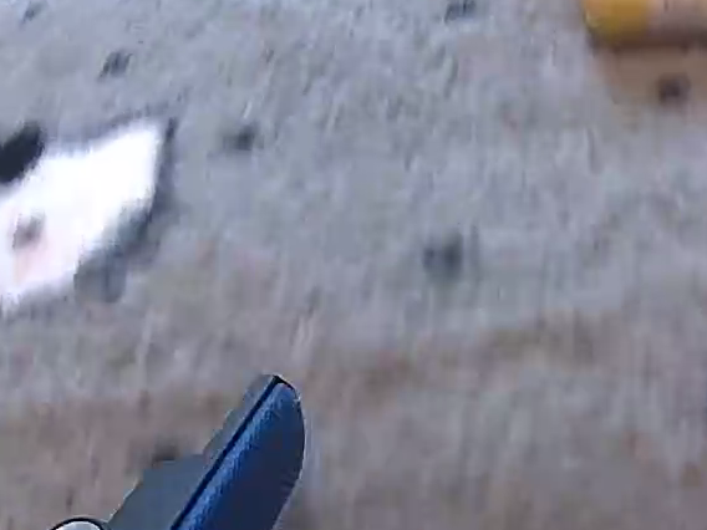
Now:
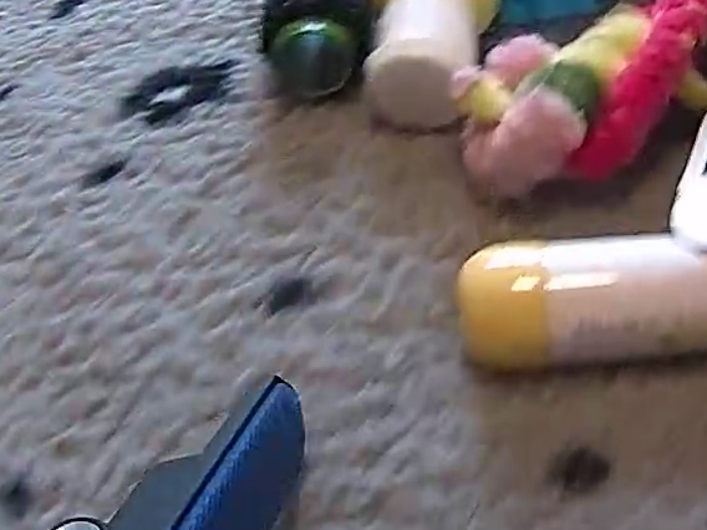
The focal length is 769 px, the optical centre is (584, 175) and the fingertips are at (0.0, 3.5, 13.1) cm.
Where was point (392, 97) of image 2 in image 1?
out of view
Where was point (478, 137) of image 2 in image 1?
out of view
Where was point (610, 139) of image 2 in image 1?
out of view
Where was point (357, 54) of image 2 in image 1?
out of view
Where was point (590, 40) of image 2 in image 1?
out of view
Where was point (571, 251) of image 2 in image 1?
out of view
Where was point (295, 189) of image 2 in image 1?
out of view
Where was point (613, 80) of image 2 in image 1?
out of view
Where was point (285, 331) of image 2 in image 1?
[459, 28]
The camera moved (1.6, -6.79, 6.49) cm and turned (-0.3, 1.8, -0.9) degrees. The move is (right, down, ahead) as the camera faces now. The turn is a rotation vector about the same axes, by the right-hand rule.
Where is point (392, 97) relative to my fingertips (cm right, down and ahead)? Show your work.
Same point in image 1: out of view, so can't triangulate
Depth: about 15.7 cm
Right of the camera = (x - centre x) * depth / focal length = (392 - 584) * 15.7 / 769 = -3.9 cm
Down from the camera = (y - centre y) * depth / focal length = (97 - 175) * 15.7 / 769 = -1.6 cm
From the fingertips = (right, down, depth) - fingertips = (-3.9, -1.6, 15.7) - (0.0, 3.5, 13.1) = (-3.9, -5.1, 2.6) cm
Between the fingers? no
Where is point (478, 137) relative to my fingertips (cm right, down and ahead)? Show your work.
Same point in image 1: out of view, so can't triangulate
Depth: about 14.8 cm
Right of the camera = (x - centre x) * depth / focal length = (478 - 584) * 14.8 / 769 = -2.0 cm
Down from the camera = (y - centre y) * depth / focal length = (137 - 175) * 14.8 / 769 = -0.7 cm
From the fingertips = (right, down, depth) - fingertips = (-2.0, -0.7, 14.8) - (0.0, 3.5, 13.1) = (-2.0, -4.2, 1.7) cm
Between the fingers? no
